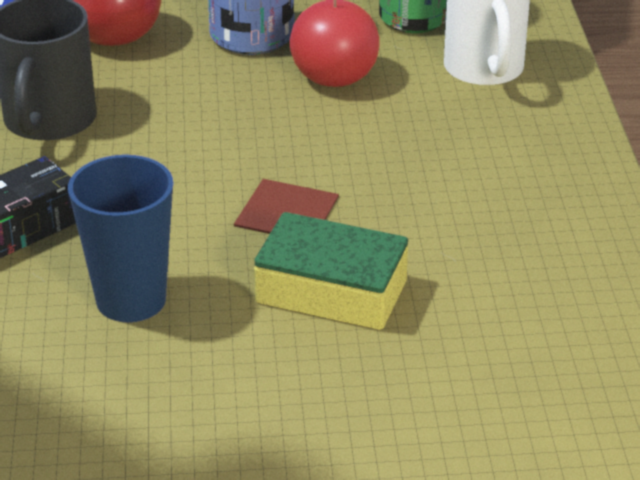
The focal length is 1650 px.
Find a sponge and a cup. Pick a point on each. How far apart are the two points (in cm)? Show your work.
Sponge: at (331, 270), depth ≈ 109.0 cm
Cup: at (124, 238), depth ≈ 105.4 cm
Difference across the image ≈ 13.4 cm
Depth difference = 109.0 - 105.4 = 3.6 cm
Distance = √(difference across the image² + depth difference²) = √(13.4² + 3.6²) = 13.9 cm
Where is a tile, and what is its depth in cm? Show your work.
Position in the image: (280, 201)
Edges: (247, 202), (325, 218)
Size in pixels = √((325 - 247)² + (218 - 202)²) = 80 px
Actual size ≈ 6.1 cm
Distance = focal length × actual size / size in pixels = 1650 × 6.1 / 80 = 125.8 cm
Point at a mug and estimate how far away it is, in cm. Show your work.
Position in the image: (486, 40)
Edges: (445, 39), (525, 43)
Size in pixels = √((525 - 445)² + (43 - 39)²) = 80 px
Actual size ≈ 6.5 cm
Distance = focal length × actual size / size in pixels = 1650 × 6.5 / 80 = 134.1 cm
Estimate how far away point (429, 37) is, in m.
1.41
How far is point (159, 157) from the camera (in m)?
1.26
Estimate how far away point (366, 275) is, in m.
1.09
